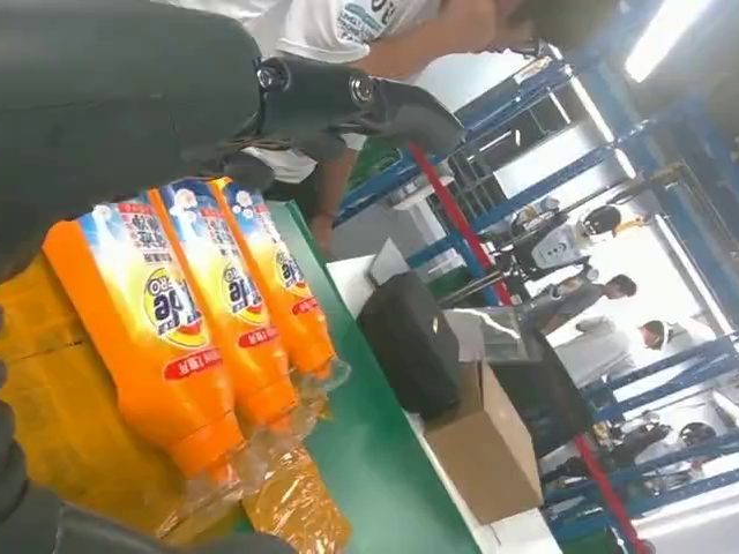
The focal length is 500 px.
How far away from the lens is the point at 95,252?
13.21 inches

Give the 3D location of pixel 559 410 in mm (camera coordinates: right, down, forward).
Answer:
(670, 472, 1766)

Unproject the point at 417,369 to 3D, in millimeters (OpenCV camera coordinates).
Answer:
(79, 157, 836)

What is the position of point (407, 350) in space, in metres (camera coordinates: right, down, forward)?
(0.062, 0.124, 0.837)

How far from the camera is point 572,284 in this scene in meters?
3.214

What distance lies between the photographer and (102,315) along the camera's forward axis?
33.4cm

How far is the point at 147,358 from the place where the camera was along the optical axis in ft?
1.082

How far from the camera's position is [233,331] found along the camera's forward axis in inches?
16.54

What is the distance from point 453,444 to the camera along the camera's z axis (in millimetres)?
853

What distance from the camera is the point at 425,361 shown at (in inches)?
32.89

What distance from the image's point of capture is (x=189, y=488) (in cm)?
35.4

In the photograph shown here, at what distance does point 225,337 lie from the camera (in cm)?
41.7
